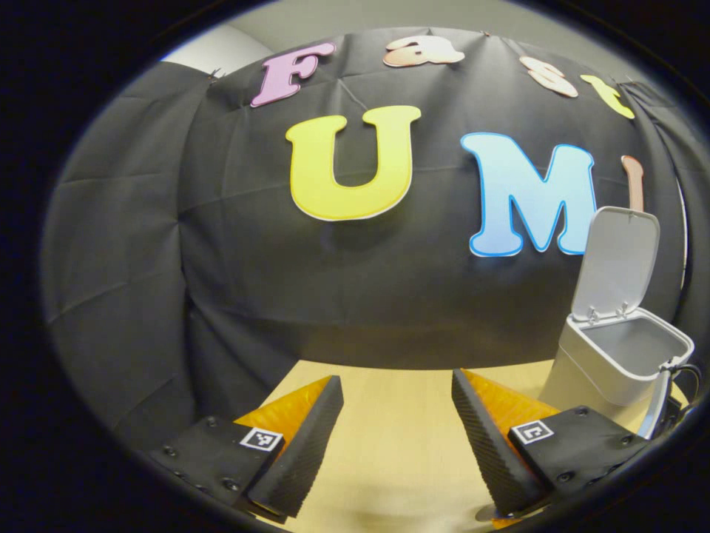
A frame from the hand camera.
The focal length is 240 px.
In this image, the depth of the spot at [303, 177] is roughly 54.5 cm.
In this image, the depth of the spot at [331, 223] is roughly 53.8 cm.
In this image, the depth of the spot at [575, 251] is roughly 37.0 cm.
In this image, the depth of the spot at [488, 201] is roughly 43.1 cm.
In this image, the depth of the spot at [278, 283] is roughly 61.3 cm.
